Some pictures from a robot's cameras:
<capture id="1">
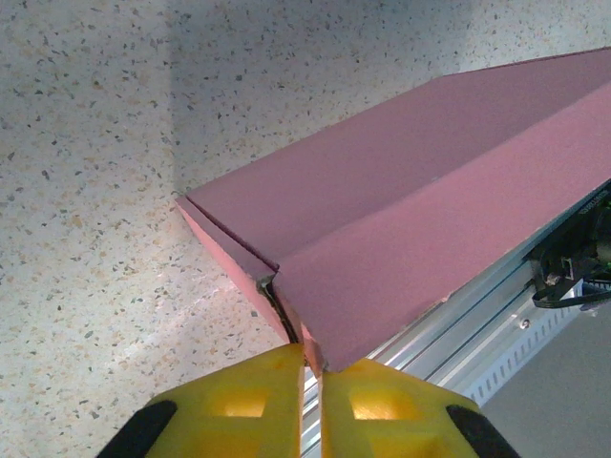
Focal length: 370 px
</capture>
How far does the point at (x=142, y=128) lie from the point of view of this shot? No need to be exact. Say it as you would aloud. one hundred eighty-two millimetres
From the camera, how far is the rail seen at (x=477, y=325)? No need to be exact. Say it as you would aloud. three hundred thirty-seven millimetres
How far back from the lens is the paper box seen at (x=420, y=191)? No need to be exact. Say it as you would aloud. ninety-five millimetres
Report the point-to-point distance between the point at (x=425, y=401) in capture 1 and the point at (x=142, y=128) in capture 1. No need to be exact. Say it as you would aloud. one hundred seventy-four millimetres
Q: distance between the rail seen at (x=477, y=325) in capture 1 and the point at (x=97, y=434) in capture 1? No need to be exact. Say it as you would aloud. three hundred four millimetres
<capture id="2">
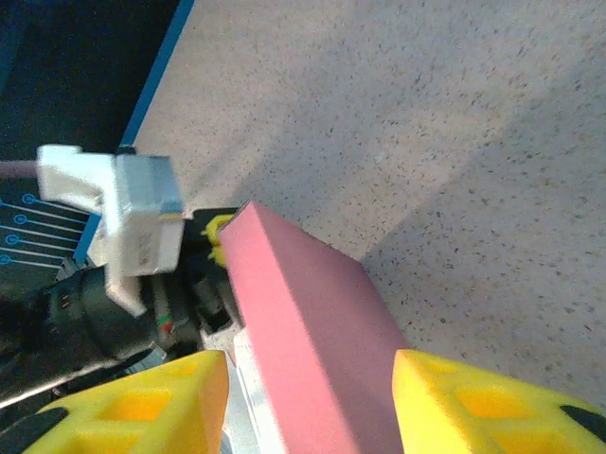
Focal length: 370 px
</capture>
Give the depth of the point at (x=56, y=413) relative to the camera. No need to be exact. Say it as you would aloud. sixty-two millimetres
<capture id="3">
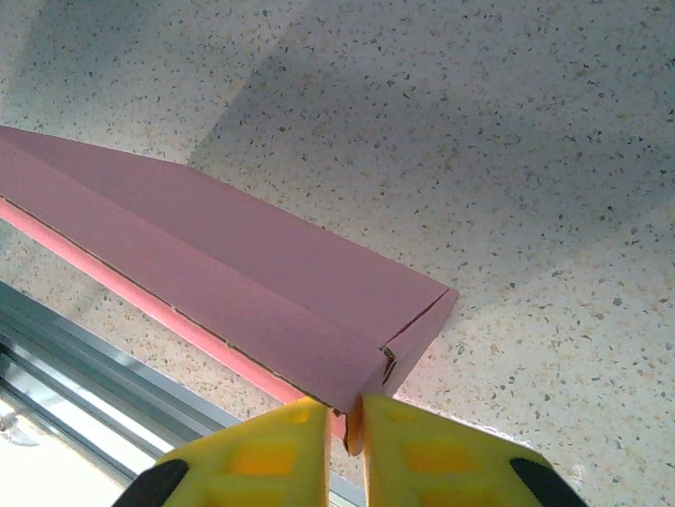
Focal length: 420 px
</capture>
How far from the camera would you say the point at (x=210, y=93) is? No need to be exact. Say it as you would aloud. two hundred eighty millimetres
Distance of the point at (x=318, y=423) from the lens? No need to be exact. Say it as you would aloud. seventy-five millimetres
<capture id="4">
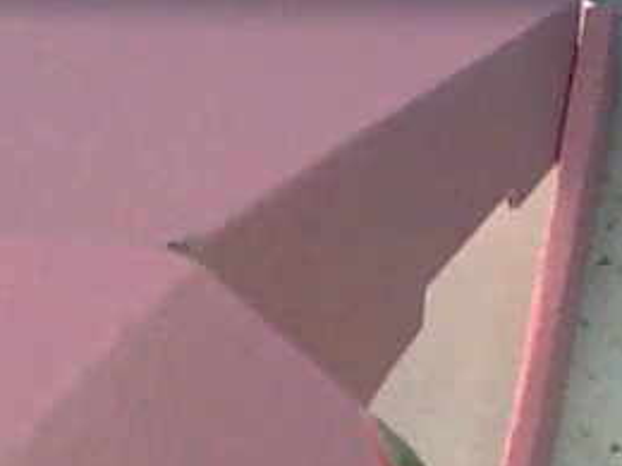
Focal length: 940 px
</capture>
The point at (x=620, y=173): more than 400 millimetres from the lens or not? no
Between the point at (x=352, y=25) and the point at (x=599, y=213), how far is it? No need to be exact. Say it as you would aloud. sixty-nine millimetres
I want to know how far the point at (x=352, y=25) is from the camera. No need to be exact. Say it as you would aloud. one hundred forty-four millimetres
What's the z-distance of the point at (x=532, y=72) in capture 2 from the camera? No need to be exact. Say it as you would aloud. two hundred forty-nine millimetres
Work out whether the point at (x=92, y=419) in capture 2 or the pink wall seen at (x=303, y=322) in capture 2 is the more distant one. the pink wall seen at (x=303, y=322) in capture 2
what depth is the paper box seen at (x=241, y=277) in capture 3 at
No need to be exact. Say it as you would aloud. one hundred thirteen millimetres
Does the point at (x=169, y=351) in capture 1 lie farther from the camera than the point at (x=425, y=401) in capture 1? yes
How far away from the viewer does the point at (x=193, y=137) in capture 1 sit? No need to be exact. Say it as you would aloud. one hundred ninety-three millimetres
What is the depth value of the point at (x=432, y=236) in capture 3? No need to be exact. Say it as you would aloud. two hundred twenty-seven millimetres
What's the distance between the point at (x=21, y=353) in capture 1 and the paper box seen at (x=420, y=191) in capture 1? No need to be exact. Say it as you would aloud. one hundred ninety-nine millimetres
